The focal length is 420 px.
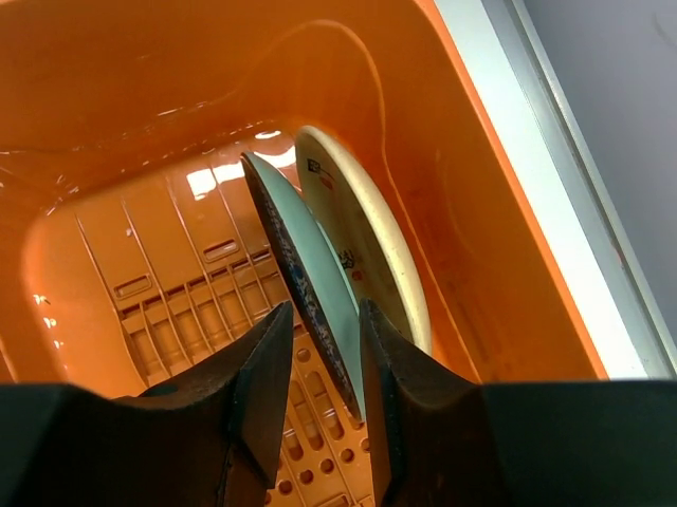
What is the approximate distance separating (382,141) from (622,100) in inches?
8.70

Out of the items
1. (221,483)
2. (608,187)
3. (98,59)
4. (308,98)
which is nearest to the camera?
(221,483)

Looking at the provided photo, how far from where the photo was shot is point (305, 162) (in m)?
0.246

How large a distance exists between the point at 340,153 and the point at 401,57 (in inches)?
2.50

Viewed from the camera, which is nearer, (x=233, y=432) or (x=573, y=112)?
(x=233, y=432)

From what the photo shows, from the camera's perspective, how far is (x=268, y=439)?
0.098 meters

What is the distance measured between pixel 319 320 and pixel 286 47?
153 mm

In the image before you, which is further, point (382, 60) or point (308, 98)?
point (308, 98)

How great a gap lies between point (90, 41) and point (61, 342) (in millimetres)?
187

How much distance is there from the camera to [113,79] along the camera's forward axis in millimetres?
202

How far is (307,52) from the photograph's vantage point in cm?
22.6

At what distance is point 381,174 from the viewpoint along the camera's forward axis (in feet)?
0.912

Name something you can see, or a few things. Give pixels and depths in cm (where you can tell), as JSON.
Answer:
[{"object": "blue-grey plate", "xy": [317, 269], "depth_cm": 15.3}, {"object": "cream plate", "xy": [372, 243]}]

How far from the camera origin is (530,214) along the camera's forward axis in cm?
16.3

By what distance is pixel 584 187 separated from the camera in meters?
0.367

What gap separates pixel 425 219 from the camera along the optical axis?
0.813 ft

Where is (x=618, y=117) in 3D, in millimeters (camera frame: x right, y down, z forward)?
(228, -114, 339)

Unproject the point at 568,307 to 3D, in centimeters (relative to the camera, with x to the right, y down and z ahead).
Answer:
(8.8, 2.0, 16.1)
